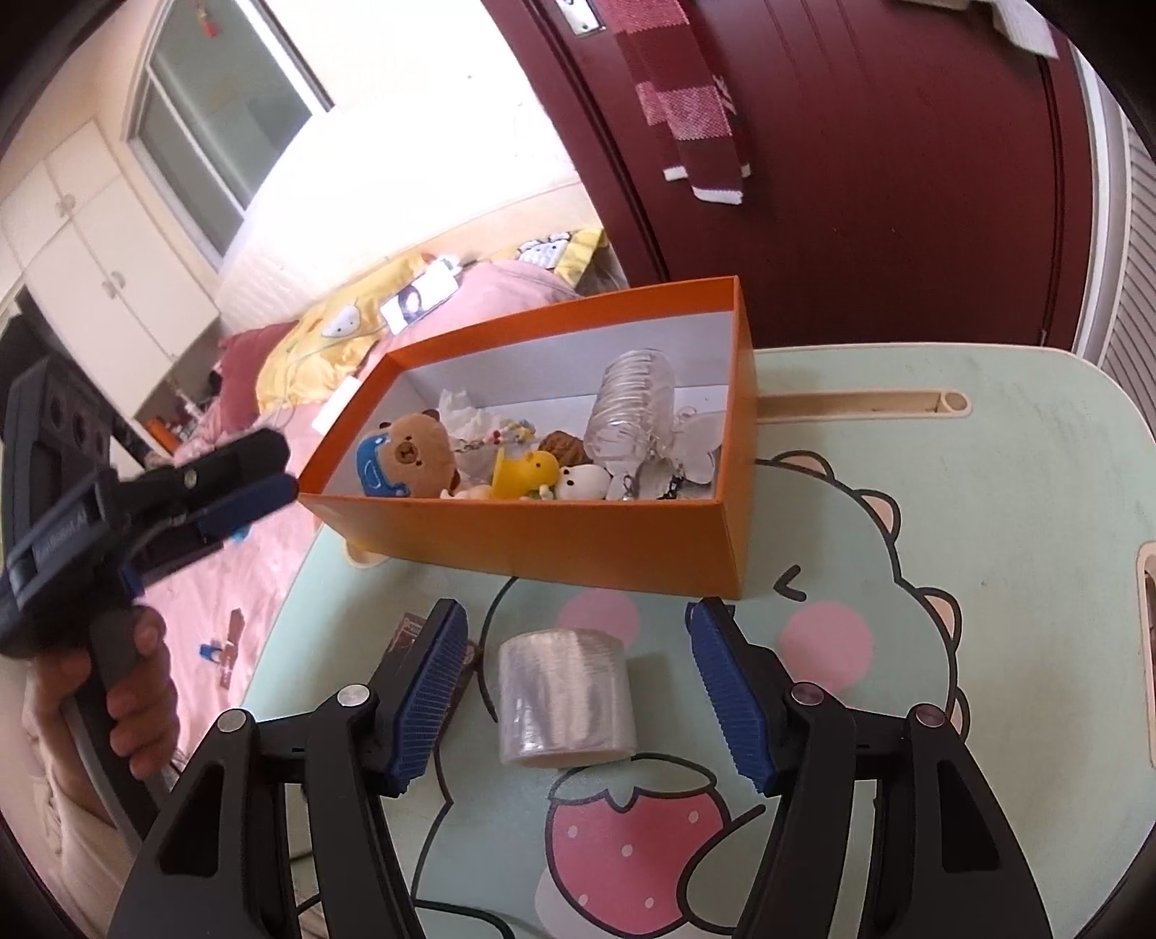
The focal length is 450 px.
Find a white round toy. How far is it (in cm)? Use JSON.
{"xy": [586, 483], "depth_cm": 19.4}
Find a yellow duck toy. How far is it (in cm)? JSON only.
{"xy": [524, 474], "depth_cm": 19.0}
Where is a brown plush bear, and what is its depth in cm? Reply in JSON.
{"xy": [416, 456], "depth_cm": 20.2}
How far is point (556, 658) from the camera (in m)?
0.130
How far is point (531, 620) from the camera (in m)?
0.193
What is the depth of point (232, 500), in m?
0.171
